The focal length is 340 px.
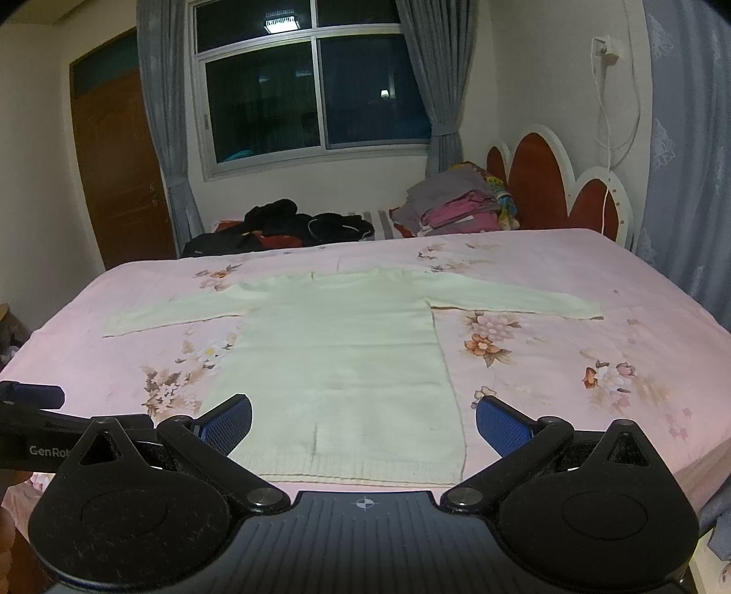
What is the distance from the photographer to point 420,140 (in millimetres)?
2195

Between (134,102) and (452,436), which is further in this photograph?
(134,102)

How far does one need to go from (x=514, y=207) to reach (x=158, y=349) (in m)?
1.813

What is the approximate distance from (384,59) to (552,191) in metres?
1.491

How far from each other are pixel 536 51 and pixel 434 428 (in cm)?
206.1

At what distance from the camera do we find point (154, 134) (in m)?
1.798

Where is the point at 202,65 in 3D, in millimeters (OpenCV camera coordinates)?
(-1175, -1825, 1765)

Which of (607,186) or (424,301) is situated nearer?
(424,301)

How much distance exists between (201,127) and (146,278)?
173.2 centimetres

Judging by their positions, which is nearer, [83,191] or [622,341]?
[622,341]

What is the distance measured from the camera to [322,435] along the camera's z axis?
0.421 metres

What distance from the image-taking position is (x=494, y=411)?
0.114 m

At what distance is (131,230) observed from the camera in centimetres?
225.4

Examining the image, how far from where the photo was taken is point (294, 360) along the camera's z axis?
0.561 metres

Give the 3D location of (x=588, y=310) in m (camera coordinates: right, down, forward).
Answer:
(0.480, -0.013, 0.615)

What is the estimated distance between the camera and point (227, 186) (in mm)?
2237

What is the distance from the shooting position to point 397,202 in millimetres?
2375

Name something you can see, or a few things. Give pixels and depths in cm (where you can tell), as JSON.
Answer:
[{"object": "red headboard", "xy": [543, 182], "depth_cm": 148.1}, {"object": "dark window", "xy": [315, 87]}, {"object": "pale cream long-sleeved sweater", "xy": [346, 357], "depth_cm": 56.1}, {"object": "pink floral bedsheet", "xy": [570, 283], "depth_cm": 71.8}]
